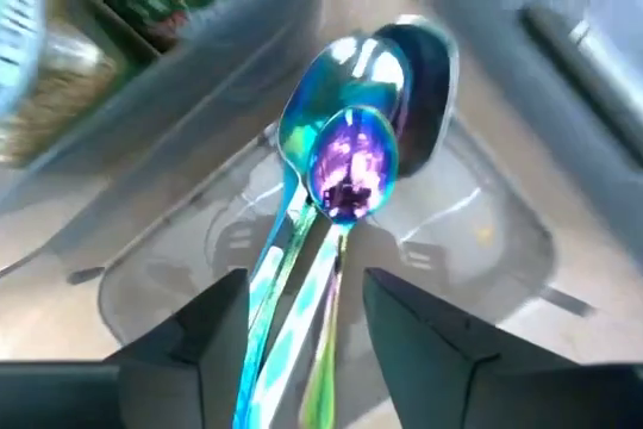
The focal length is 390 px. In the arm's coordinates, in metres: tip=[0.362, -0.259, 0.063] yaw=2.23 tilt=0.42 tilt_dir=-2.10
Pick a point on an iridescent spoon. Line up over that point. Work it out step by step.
Iridescent spoon: at (355, 160)
Spot straight below the gripper: (313, 268)
Offset right in the picture ≈ 0.015 m
Offset up in the picture ≈ 0.035 m
Picture right, in the arm's axes = (cos(yaw), sin(yaw)) = (cos(2.23), sin(2.23)) = (-0.612, 0.790)
Picture up, in the arm's axes = (-sin(yaw), cos(yaw)) = (-0.790, -0.612)
Move = offset right · picture right + offset up · picture up = 0.015 · (-0.612, 0.790) + 0.035 · (-0.790, -0.612) = (-0.037, -0.010) m
New position = tip + move = (0.362, -0.259) + (-0.037, -0.010) = (0.325, -0.269) m
Distance to move = √((-0.037)² + (-0.010)²) = 0.038 m
Lined up before the move (within 0.02 m)? 0.038 ≥ 0.02, so no
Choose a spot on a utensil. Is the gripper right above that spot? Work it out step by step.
Utensil: at (357, 73)
Spot straight below the gripper: (313, 268)
Offset right in the picture ≈ 0.016 m
Offset up in the picture ≈ 0.063 m
Picture right, in the arm's axes = (cos(yaw), sin(yaw)) = (cos(2.23), sin(2.23)) = (-0.612, 0.790)
Picture up, in the arm's axes = (-sin(yaw), cos(yaw)) = (-0.790, -0.612)
Move = offset right · picture right + offset up · picture up = 0.016 · (-0.612, 0.790) + 0.063 · (-0.790, -0.612) = (-0.060, -0.026) m
New position = tip + move = (0.362, -0.259) + (-0.060, -0.026) = (0.302, -0.285) m
Distance to move = √((-0.060)² + (-0.026)²) = 0.065 m
Lined up (within 0.02 m)? 0.065 ≥ 0.02, so no
